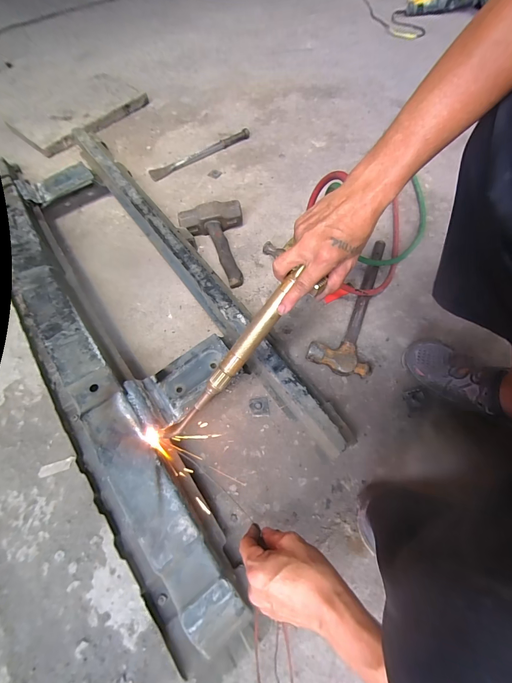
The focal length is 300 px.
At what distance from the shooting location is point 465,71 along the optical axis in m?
0.254

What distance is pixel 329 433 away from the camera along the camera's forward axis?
462 millimetres

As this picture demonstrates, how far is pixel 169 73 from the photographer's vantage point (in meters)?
1.170

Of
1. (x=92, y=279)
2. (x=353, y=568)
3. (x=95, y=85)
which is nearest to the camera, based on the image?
(x=353, y=568)

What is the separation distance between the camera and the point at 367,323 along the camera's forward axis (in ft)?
2.062

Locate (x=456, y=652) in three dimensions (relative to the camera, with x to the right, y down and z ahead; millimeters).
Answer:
(59, 91, 90)

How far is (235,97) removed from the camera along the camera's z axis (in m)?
1.081

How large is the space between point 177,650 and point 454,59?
0.713 metres

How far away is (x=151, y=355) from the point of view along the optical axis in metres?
0.613

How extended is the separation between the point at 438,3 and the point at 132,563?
234.6cm

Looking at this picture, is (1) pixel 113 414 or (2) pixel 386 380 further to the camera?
(2) pixel 386 380

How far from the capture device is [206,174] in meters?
0.874

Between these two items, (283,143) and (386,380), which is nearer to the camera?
(386,380)

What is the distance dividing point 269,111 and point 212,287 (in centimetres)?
85.3

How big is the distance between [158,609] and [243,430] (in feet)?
0.847

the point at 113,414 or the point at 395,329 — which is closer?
the point at 113,414

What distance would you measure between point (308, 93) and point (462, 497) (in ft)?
4.325

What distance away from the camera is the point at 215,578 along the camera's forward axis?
387 mm

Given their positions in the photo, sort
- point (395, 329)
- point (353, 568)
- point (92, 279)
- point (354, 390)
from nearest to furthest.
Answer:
1. point (353, 568)
2. point (354, 390)
3. point (395, 329)
4. point (92, 279)

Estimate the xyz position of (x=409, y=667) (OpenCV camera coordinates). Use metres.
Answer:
(0.050, 0.107, 0.102)

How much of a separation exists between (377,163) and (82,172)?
790mm

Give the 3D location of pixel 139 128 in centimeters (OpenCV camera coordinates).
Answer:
(-40.4, -74.0, 99.6)

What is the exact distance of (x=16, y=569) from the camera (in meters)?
0.455
